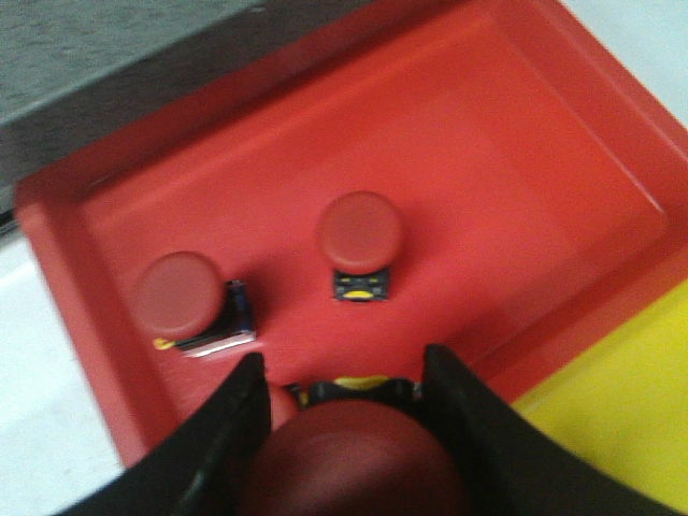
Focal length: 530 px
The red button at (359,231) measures 3.7 centimetres across.
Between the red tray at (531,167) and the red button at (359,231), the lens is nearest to the red button.
